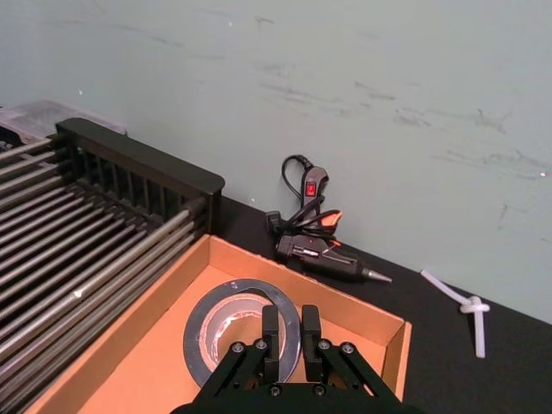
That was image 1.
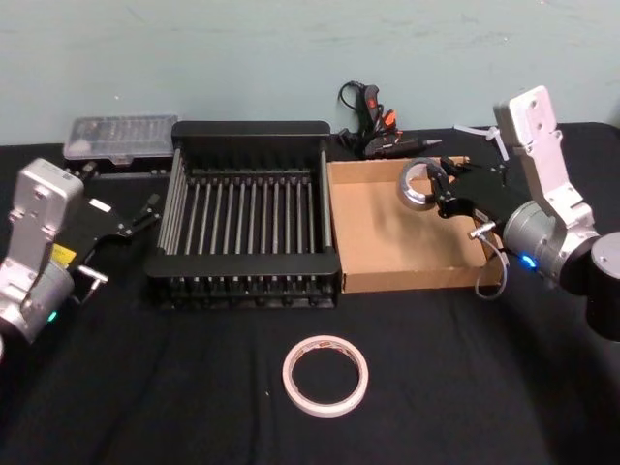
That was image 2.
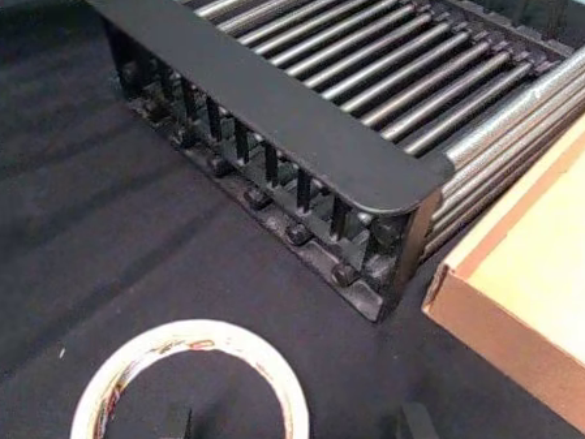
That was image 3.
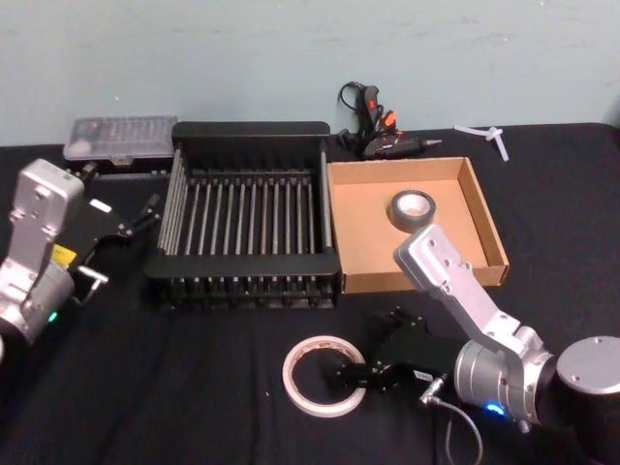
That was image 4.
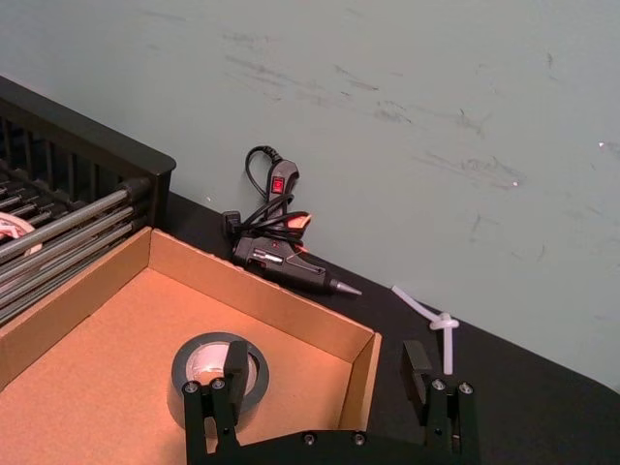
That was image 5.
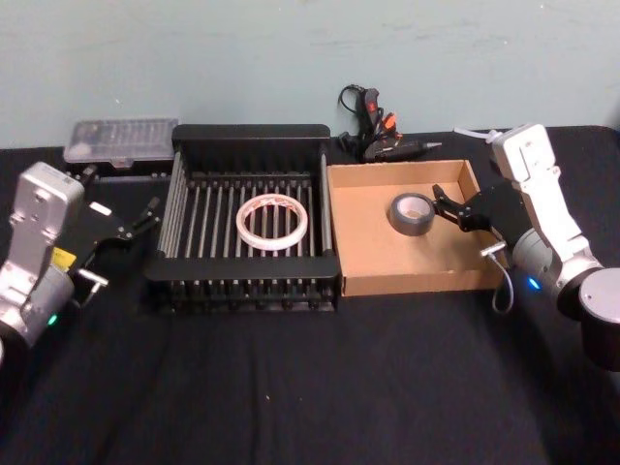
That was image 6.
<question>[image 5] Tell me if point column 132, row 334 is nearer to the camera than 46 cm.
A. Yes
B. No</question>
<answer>A. Yes</answer>
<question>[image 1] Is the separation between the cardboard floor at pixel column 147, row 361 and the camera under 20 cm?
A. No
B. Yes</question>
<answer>A. No</answer>
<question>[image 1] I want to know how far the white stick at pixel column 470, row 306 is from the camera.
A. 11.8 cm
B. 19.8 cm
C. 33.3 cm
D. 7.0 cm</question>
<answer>C. 33.3 cm</answer>
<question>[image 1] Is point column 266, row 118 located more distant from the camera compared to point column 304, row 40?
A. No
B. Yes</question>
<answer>B. Yes</answer>
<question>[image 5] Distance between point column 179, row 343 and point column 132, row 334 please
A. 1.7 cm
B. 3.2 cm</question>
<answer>B. 3.2 cm</answer>
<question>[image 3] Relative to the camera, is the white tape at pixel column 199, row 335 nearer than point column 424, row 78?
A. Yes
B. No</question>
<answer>A. Yes</answer>
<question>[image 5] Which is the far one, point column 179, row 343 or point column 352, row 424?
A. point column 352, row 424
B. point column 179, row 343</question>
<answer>B. point column 179, row 343</answer>
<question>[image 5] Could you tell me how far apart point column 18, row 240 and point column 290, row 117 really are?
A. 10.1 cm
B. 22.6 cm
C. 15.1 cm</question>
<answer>B. 22.6 cm</answer>
